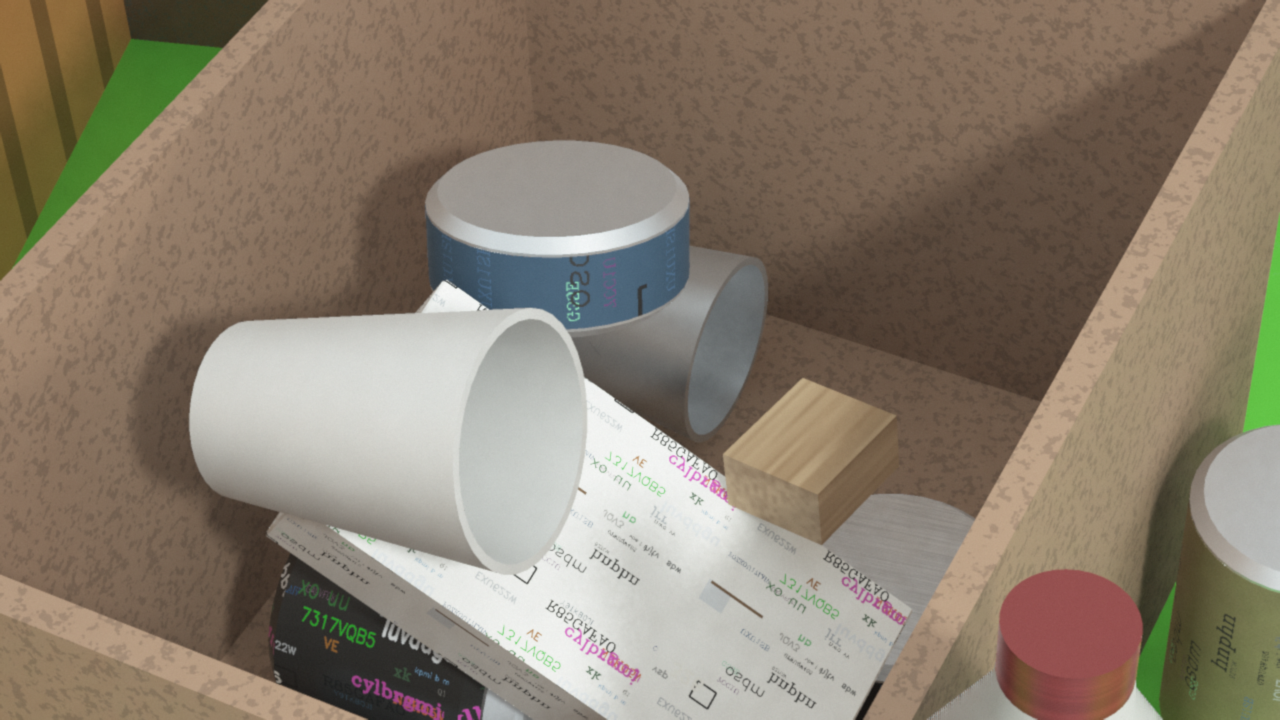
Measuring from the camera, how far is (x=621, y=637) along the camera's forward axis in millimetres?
865

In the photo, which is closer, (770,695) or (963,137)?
(770,695)

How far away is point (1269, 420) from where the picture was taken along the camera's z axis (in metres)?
1.066

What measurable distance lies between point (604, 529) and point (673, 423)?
0.540ft

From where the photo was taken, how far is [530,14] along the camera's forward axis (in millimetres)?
1064

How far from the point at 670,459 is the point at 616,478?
0.020m

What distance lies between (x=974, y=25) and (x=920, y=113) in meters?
0.049

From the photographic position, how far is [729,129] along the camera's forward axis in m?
1.055

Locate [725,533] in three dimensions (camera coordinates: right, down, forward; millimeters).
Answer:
(27, 54, 888)

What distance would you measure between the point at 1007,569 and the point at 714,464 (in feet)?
1.051

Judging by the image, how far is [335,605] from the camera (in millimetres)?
914

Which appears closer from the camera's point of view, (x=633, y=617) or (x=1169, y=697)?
(x=633, y=617)

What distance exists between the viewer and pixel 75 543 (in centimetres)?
88.1

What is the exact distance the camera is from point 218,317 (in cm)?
92.0

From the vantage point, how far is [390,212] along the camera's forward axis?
3.318 ft

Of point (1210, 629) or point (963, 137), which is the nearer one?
point (1210, 629)

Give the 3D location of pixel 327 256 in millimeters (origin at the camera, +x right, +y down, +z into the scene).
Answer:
(-108, -36, 977)
